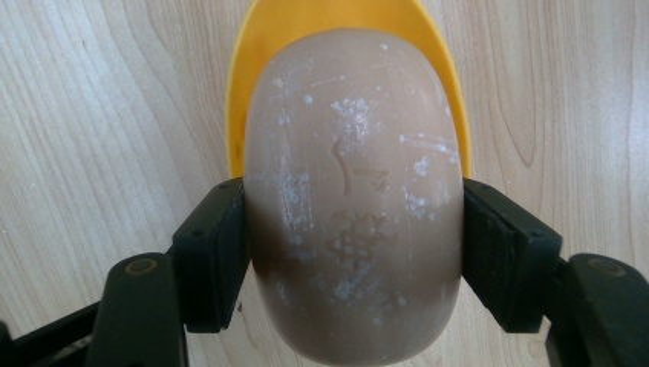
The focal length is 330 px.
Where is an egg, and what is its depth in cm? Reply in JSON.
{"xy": [352, 178], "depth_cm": 6.5}
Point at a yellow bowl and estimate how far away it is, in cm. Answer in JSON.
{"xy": [282, 20], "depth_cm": 8.3}
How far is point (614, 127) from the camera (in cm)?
16.1
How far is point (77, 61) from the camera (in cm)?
14.9
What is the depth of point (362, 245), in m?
0.067
